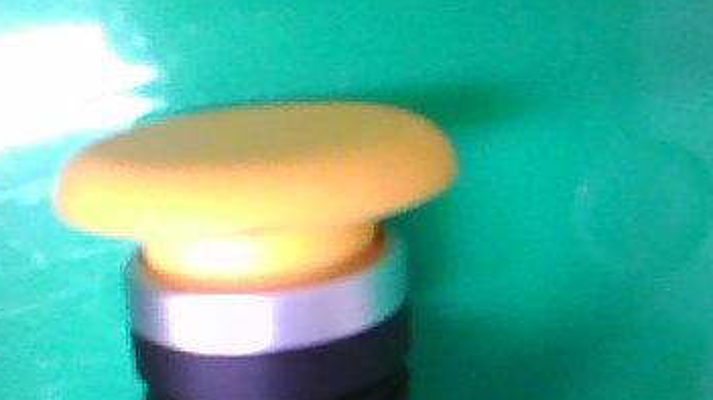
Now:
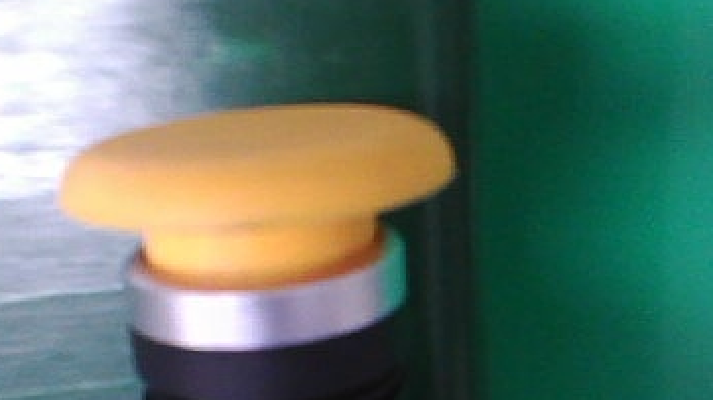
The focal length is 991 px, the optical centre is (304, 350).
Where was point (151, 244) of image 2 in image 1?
moved
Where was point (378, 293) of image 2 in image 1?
moved
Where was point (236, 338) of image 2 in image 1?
moved
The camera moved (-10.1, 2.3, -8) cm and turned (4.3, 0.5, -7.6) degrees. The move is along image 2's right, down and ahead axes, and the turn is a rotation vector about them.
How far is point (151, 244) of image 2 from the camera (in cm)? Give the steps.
In image 1: it moved, so can't triangulate
Estimated depth ≈ 9.2 cm
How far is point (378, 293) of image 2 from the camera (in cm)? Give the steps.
In image 1: it moved, so can't triangulate
Estimated depth ≈ 9.3 cm
